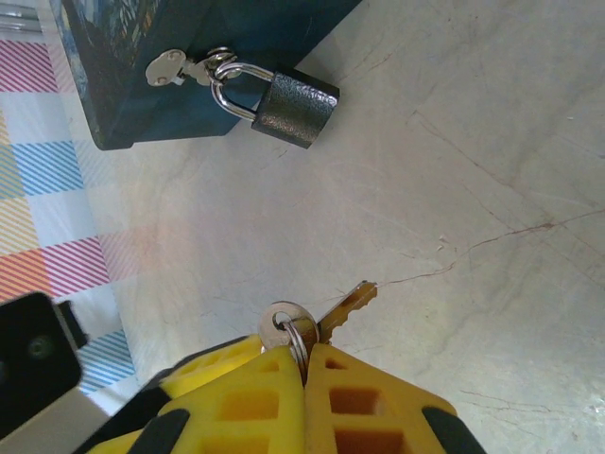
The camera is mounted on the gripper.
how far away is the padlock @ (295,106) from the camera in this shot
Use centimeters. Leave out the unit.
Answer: 15.2
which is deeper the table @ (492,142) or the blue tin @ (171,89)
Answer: blue tin
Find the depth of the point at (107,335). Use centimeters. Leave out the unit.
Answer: 66.0
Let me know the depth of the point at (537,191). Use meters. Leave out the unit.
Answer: 0.111
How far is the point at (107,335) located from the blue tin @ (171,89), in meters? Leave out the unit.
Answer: 0.632
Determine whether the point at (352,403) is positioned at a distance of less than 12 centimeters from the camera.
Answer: yes
